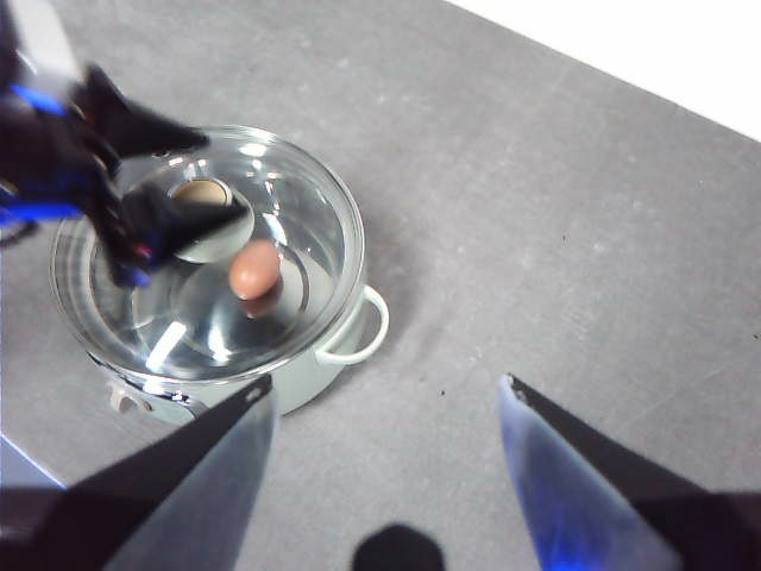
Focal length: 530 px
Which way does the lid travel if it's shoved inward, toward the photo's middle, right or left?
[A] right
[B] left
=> [A] right
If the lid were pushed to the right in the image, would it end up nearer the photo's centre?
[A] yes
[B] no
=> [A] yes
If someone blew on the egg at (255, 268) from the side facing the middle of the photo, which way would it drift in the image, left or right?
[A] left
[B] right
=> [A] left
